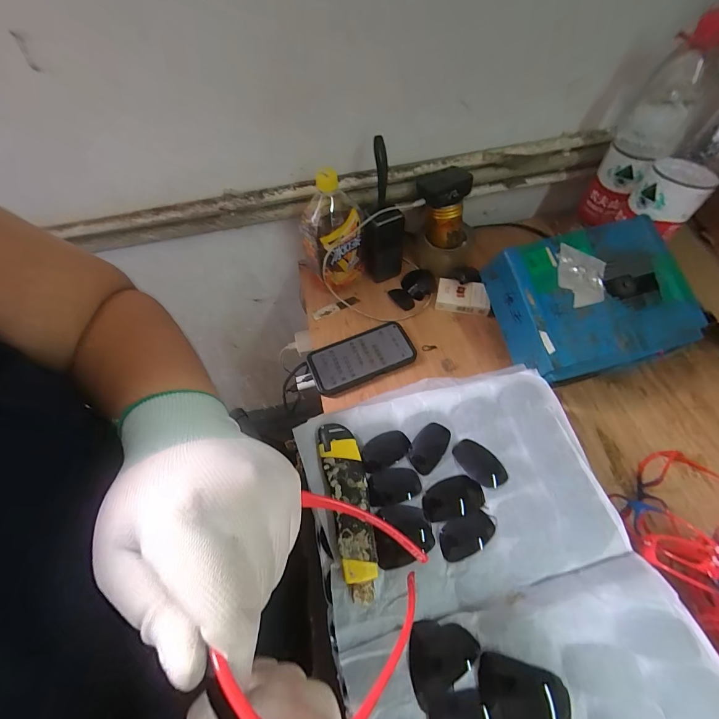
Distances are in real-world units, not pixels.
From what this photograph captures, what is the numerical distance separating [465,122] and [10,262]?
63.8 cm

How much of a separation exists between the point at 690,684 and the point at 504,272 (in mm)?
433

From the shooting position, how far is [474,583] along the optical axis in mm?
311

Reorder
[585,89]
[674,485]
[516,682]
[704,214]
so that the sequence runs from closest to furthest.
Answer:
[516,682] < [674,485] < [704,214] < [585,89]

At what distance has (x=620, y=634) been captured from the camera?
27.7 centimetres

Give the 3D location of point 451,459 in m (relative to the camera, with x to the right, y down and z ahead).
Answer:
(0.094, 0.103, 0.358)

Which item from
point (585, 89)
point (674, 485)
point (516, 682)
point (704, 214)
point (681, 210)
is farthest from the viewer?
point (585, 89)

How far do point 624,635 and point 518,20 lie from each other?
59.1cm

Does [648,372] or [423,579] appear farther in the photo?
[648,372]

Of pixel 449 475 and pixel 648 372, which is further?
pixel 648 372

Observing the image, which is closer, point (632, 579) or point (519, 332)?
point (632, 579)

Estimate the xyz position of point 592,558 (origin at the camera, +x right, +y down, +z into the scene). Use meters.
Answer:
(0.207, 0.177, 0.310)

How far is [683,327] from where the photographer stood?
1.509 feet

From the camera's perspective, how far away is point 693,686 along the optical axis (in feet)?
0.846

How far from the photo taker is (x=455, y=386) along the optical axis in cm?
40.6

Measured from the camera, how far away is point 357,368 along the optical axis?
547mm

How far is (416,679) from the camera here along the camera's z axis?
0.964ft

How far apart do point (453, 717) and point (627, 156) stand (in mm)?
765

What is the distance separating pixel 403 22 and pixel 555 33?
28.2 centimetres

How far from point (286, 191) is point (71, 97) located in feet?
0.916

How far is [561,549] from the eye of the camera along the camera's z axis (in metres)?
0.316

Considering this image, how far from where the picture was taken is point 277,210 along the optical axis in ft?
1.896

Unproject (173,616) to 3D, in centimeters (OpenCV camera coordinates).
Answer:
(-7.1, 9.8, 13.3)
